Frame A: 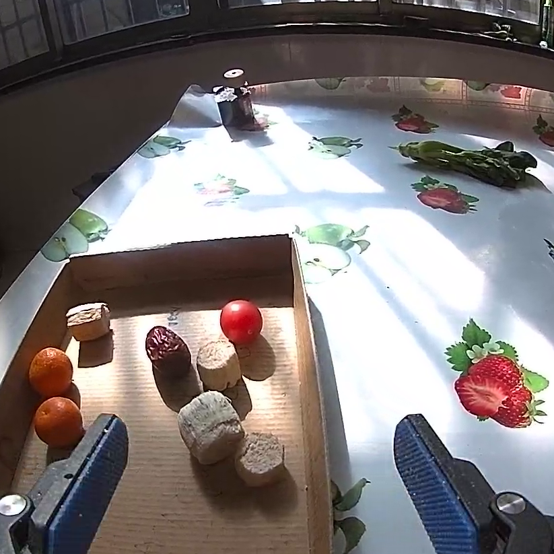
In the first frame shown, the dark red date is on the left.
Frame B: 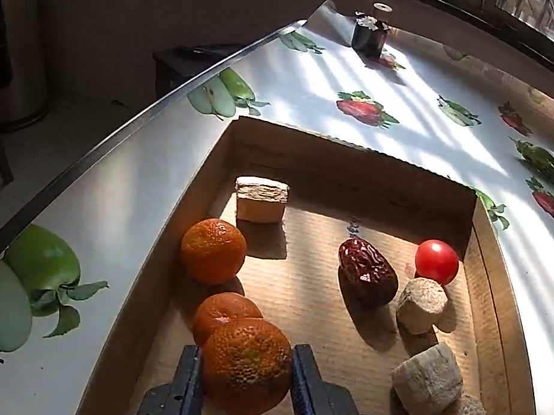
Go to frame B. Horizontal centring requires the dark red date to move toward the left.
